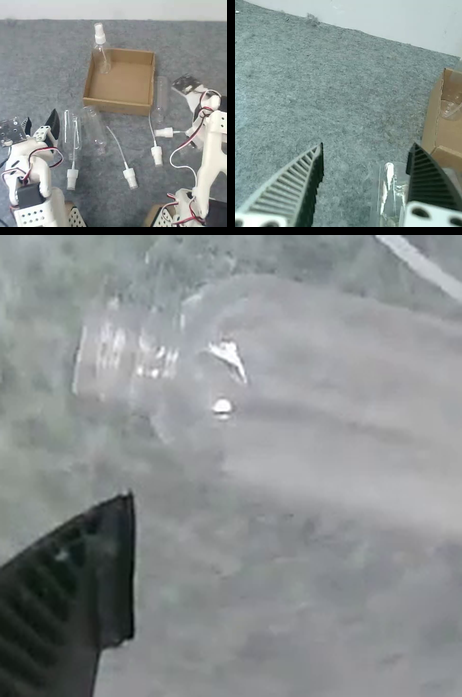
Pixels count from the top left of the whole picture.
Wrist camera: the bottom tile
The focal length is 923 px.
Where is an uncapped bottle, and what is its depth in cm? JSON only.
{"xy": [376, 404], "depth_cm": 20.5}
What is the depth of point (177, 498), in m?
0.21
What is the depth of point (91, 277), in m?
0.19
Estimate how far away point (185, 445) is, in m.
0.21
